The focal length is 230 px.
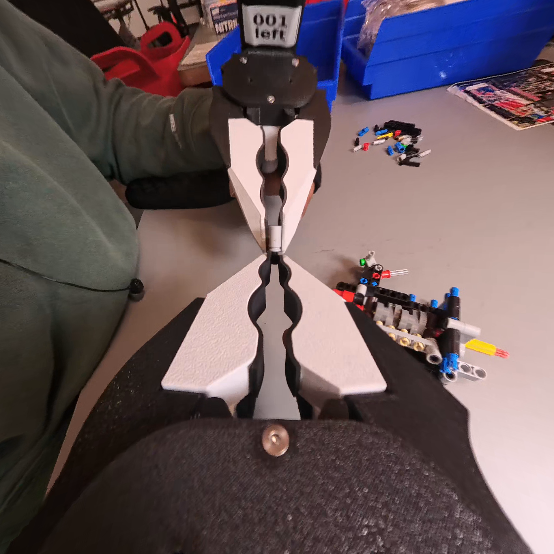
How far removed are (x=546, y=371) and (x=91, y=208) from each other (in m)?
0.377

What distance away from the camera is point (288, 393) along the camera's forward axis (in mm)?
170

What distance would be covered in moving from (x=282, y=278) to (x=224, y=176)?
0.812 ft

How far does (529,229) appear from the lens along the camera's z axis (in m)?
0.218

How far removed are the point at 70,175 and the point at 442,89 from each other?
1.835 ft

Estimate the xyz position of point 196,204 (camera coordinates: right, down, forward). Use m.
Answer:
(-0.108, -0.098, 0.311)

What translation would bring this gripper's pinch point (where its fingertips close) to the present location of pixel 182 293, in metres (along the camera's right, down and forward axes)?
(-0.097, 0.031, 0.085)

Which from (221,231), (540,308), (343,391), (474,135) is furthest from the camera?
(474,135)

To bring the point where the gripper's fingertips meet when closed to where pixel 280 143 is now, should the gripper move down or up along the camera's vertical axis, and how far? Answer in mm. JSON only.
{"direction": "up", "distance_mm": 83}

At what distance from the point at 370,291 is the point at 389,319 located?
0.101 ft

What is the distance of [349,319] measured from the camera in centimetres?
8.6

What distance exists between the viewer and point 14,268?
15.6cm

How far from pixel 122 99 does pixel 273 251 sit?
31.0cm

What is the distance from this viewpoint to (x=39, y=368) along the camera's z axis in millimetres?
164

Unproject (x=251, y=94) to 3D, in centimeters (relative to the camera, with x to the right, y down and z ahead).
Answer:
(-1.9, -13.6, 17.3)

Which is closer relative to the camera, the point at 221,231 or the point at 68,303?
the point at 68,303

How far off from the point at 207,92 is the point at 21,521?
410 mm

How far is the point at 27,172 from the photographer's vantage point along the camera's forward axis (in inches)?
6.33

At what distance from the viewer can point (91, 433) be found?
0.054 m

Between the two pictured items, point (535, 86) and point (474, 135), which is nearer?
point (474, 135)

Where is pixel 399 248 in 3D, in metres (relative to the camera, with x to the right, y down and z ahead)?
(0.120, -0.028, 0.228)

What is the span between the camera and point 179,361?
7.0 cm

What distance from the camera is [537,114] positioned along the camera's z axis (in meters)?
0.319

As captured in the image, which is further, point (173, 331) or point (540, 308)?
point (540, 308)

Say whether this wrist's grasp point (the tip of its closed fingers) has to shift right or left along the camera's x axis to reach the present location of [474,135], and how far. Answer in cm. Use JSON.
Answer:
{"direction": "right", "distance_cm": 26.6}

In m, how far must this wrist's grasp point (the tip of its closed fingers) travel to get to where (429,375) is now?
0.105

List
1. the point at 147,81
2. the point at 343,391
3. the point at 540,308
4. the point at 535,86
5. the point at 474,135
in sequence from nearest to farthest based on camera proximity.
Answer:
the point at 343,391
the point at 540,308
the point at 474,135
the point at 535,86
the point at 147,81
